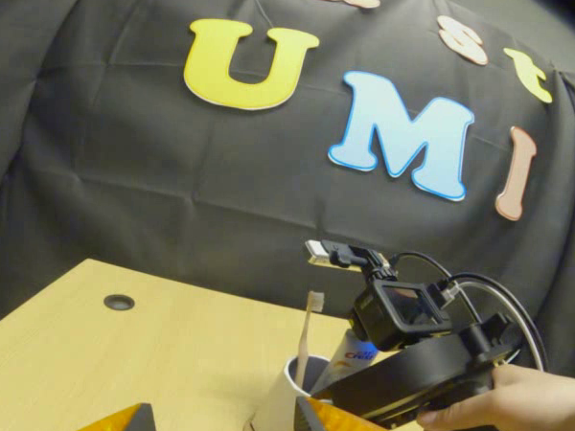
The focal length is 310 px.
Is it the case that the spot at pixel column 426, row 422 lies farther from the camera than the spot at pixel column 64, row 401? nope
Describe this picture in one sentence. A hand holds a black device with a camera mounted on it over a light wooden table, by a white cup with a toothbrush and a tube in it, in front of a black cloth hung with colourful letters.
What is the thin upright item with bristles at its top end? A toothbrush
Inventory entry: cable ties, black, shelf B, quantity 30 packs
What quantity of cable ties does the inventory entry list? 30 packs
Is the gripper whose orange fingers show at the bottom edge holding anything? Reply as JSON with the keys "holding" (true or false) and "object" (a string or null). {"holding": false, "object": null}
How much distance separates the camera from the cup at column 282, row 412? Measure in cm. The cup at column 282, row 412 sits about 26.6cm away.
